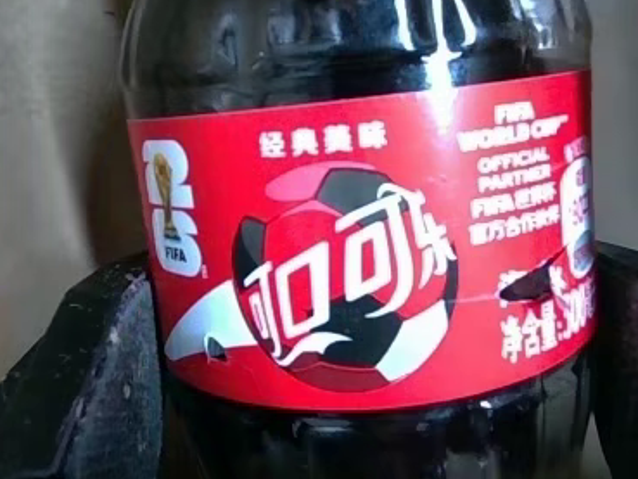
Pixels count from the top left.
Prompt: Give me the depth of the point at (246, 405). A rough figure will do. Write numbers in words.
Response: Eight centimetres.

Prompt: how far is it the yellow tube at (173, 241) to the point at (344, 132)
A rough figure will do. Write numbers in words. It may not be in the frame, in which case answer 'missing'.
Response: missing

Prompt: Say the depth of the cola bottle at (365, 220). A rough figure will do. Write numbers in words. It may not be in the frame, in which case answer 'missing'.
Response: Seven centimetres.

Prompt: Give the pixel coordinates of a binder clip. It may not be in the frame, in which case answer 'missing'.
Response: missing

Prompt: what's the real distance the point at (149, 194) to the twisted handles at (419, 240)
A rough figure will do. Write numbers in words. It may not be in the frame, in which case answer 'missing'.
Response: missing

